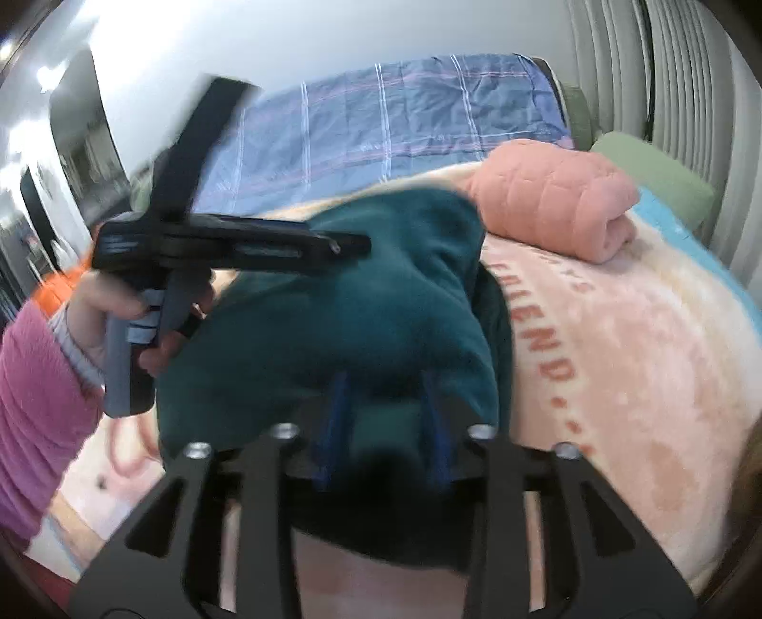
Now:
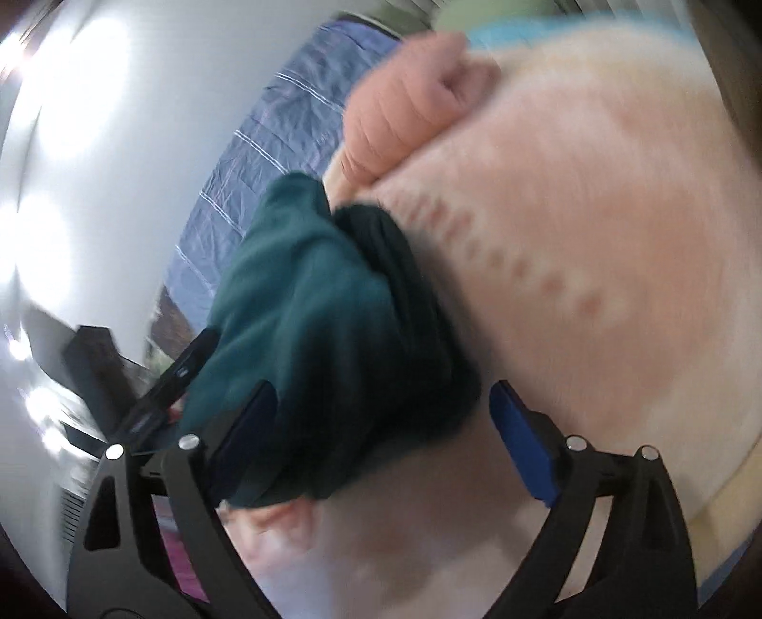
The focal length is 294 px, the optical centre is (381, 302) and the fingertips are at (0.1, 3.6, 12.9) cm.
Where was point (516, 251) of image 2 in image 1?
[590, 434]
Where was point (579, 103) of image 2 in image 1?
[685, 347]
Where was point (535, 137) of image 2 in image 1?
[646, 347]
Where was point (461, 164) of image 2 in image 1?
[585, 314]
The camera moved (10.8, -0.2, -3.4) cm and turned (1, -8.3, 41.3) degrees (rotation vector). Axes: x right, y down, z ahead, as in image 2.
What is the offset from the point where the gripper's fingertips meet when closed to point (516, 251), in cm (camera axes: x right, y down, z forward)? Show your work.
Match in image 1: (590, 434)
Lens distortion: too large to triangulate
Depth by eye ≈ 16.0 cm
Right of the camera ≈ 8.0 cm
Down from the camera ≈ -3.0 cm
Offset = (right, down, depth) - fingertips = (8.0, -3.0, 16.0) - (0.1, 3.6, 12.9) = (7.9, -6.6, 3.1) cm
Would closing now pinch that exact spot? no
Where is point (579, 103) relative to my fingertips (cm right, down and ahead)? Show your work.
Match in image 1: (685, 347)
Lens distortion: too large to triangulate
Depth by eye ≈ 13.1 cm
Right of the camera ≈ 13.6 cm
Down from the camera ≈ -13.6 cm
Offset = (right, down, depth) - fingertips = (13.6, -13.6, 13.1) - (0.1, 3.6, 12.9) = (13.5, -17.2, 0.2) cm
Would closing now pinch that exact spot? no
